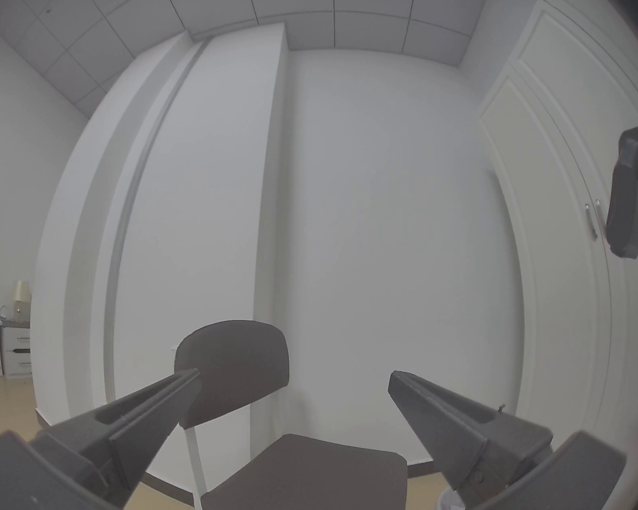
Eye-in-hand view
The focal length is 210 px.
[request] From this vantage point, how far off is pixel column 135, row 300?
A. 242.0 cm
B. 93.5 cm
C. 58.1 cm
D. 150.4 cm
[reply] C. 58.1 cm
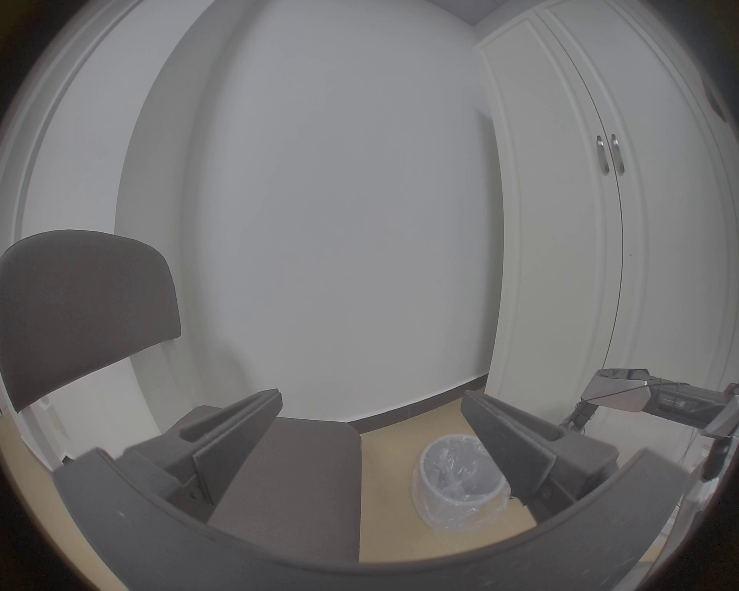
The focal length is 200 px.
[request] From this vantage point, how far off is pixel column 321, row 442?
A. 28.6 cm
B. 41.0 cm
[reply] A. 28.6 cm
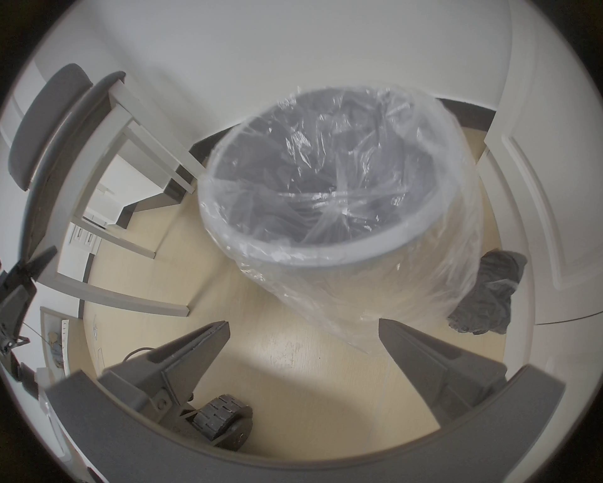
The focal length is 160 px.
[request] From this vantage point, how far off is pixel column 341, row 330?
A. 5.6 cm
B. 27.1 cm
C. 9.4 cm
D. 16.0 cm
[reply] B. 27.1 cm
